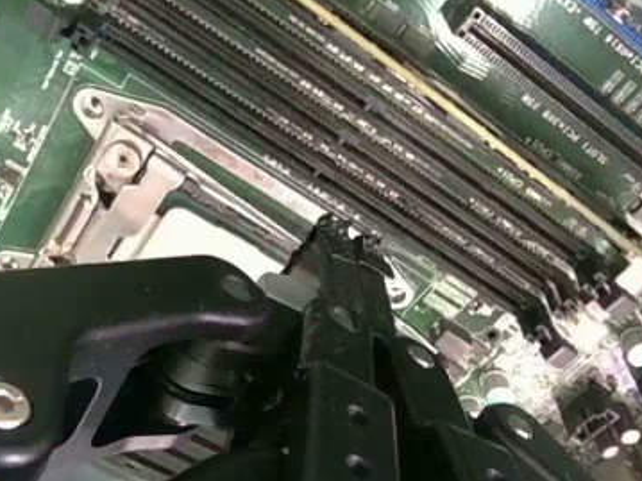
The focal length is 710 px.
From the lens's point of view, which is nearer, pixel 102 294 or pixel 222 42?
pixel 102 294

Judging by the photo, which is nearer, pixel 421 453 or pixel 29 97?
pixel 421 453

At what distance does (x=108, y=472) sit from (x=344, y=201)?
5.12 inches

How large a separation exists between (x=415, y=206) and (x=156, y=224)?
2.62 inches

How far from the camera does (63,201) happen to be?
186 mm

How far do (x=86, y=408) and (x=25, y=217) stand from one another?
11.6 cm

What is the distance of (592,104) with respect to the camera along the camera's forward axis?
0.531ft

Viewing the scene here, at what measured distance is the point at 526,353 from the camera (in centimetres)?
21.0

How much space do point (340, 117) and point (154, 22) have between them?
1.86 inches

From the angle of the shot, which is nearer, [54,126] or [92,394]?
[92,394]

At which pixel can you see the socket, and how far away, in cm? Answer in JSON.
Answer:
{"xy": [122, 194], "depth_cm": 17.8}

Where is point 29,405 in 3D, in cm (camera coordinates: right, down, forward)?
(-2.9, 1.7, 6.9)

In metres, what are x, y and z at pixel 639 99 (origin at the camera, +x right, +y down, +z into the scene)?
(0.073, -0.032, 0.170)

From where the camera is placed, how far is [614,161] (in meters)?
0.177

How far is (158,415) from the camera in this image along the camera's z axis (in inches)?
4.09

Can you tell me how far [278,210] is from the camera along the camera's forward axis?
0.185 m

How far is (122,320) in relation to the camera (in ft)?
0.291

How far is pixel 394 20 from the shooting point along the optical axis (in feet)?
0.536
